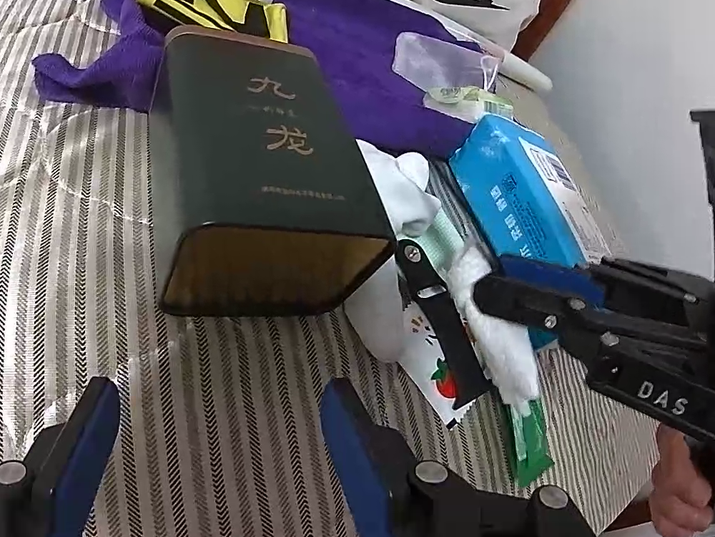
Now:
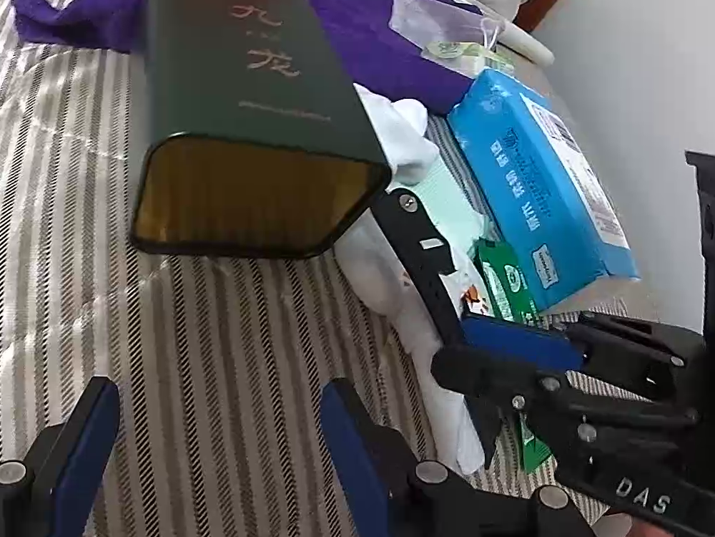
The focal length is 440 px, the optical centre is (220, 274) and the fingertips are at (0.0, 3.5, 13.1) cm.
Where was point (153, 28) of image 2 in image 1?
[175, 102]
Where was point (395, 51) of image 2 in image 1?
[398, 103]
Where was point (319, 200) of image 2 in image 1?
[332, 262]
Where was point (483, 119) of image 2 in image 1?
[483, 164]
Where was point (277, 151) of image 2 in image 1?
[294, 233]
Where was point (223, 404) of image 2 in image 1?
[246, 452]
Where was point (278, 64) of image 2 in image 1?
[294, 143]
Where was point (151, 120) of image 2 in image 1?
[180, 204]
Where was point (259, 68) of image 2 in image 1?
[277, 148]
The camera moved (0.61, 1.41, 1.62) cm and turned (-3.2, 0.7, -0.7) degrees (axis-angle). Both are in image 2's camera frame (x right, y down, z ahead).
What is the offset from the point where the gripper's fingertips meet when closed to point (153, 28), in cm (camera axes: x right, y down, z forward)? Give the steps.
In image 1: (175, 102)
Lens distortion: too large to triangulate
Depth ≈ 13.4 cm
Right of the camera ≈ -2.3 cm
Down from the camera ≈ -8.5 cm
From the fingertips = (right, down, depth) - fingertips = (-2.3, -8.5, 13.4) - (0.0, 3.5, 13.1) = (-2.3, -12.0, 0.3) cm
Between the fingers? no
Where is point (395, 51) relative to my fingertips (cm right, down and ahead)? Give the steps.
In image 1: (398, 103)
Lens distortion: too large to triangulate
Depth ≈ 22.4 cm
Right of the camera ≈ 10.5 cm
Down from the camera ≈ -13.3 cm
From the fingertips = (right, down, depth) - fingertips = (10.5, -13.3, 22.4) - (0.0, 3.5, 13.1) = (10.5, -16.8, 9.3) cm
Between the fingers? no
